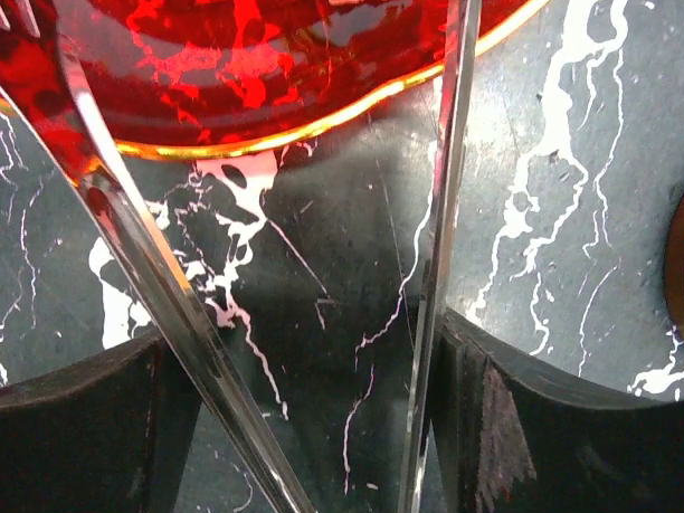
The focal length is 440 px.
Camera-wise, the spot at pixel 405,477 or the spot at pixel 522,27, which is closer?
spot at pixel 522,27

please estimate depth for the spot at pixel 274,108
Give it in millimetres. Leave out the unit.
138

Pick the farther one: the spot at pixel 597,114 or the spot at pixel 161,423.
spot at pixel 597,114

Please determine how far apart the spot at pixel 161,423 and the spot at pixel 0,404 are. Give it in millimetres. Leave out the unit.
38

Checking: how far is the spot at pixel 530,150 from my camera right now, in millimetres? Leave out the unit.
142

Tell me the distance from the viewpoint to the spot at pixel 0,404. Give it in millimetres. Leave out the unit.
64

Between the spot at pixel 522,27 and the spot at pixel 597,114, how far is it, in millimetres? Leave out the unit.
36

